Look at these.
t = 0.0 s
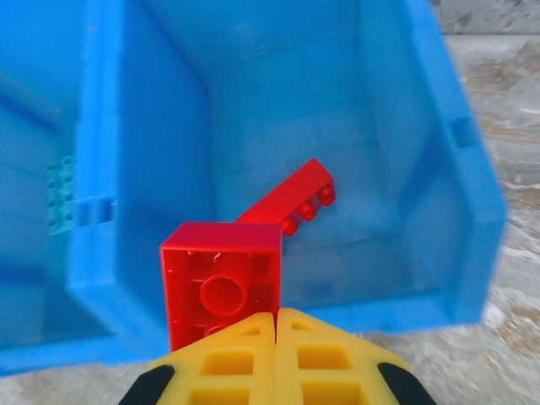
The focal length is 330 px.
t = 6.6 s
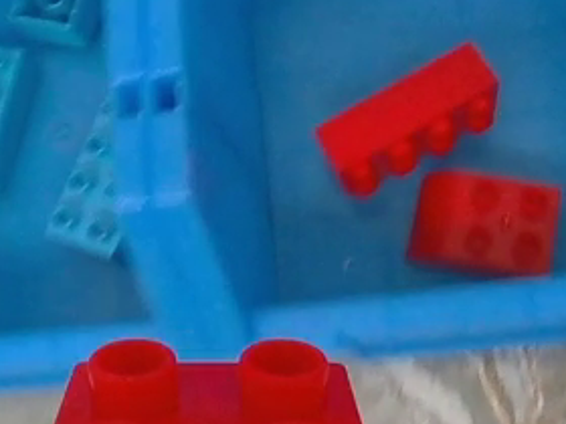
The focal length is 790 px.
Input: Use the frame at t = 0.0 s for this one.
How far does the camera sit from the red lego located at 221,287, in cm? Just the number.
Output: 9.1
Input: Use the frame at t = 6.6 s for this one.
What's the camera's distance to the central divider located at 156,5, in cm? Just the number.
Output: 22.2
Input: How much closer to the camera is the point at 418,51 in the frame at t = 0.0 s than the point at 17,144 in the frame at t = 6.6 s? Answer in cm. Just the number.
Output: 21.7
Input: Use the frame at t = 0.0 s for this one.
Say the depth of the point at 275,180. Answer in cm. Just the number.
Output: 24.2
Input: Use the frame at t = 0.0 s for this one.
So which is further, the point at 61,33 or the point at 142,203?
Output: point at 61,33
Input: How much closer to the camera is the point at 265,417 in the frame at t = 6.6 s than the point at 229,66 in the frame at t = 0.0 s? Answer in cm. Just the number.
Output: 20.0
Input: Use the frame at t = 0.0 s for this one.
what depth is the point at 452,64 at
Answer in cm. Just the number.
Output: 12.0
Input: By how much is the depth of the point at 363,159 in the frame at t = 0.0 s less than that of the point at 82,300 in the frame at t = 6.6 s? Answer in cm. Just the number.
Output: 8.8
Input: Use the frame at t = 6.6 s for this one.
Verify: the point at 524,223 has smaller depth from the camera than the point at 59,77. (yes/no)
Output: Yes.
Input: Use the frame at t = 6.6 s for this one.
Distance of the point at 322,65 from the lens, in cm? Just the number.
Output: 32.8
